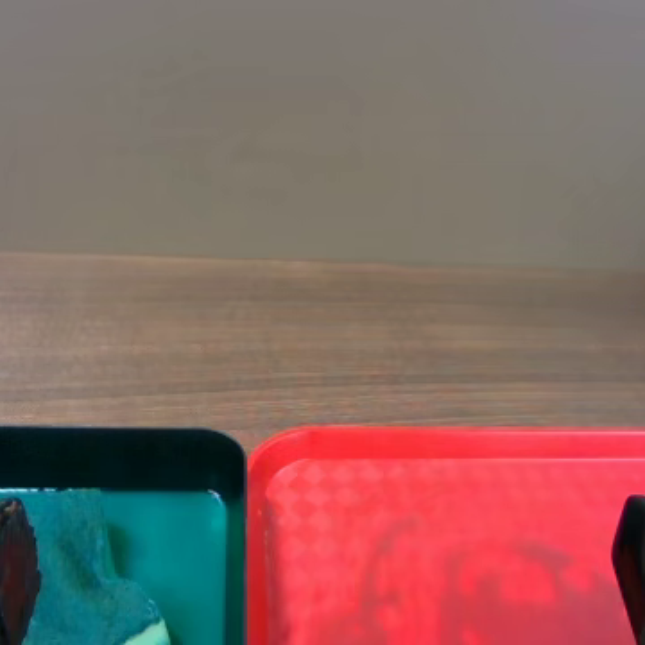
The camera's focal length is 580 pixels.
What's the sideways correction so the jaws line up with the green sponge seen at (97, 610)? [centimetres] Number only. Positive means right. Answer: -8.9
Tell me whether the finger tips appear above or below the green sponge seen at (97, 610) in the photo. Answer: above
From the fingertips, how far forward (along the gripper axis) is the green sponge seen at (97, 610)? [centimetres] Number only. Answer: 8.1
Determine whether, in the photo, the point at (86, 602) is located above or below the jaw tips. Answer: below
